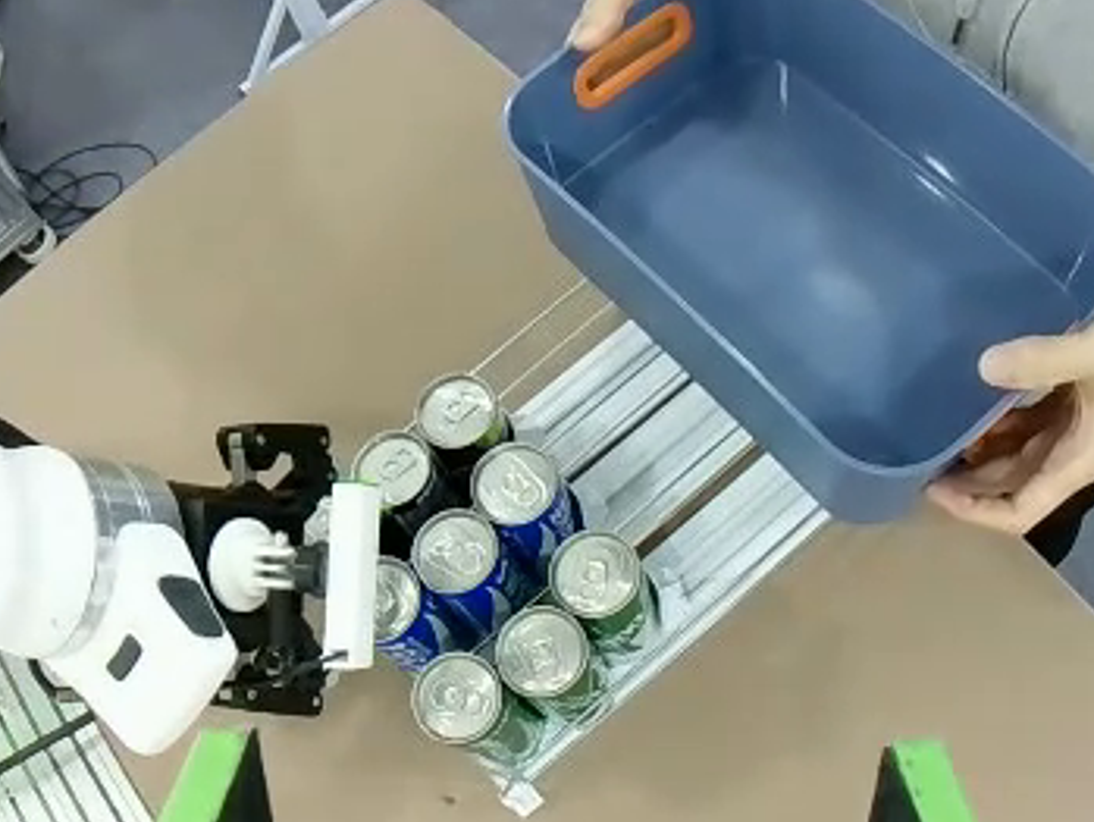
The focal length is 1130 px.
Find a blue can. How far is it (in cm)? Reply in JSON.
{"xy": [465, 563], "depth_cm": 64.2}
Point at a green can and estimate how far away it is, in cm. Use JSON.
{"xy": [603, 591], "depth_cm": 62.3}
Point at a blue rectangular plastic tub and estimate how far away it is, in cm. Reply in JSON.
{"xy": [778, 177], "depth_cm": 61.9}
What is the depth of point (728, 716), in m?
0.72
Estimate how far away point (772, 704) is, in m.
0.72
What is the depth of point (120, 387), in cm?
90.6
